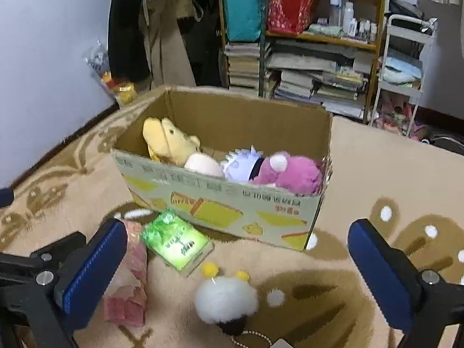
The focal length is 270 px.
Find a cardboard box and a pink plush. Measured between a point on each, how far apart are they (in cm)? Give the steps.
Cardboard box: at (228, 122), depth ≈ 39.4 cm
Pink plush: at (299, 174), depth ≈ 25.3 cm
Gap in the image plane ≈ 9.7 cm
Depth gap = 39.4 - 25.3 = 14.1 cm
Straight-line distance = √(gap in the image plane² + depth gap²) = √(9.7² + 14.1²) = 17.1 cm
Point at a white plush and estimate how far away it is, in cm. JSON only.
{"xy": [223, 298], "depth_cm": 22.3}
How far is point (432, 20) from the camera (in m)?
0.699
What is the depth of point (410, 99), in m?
1.097
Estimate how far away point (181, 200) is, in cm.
30.5
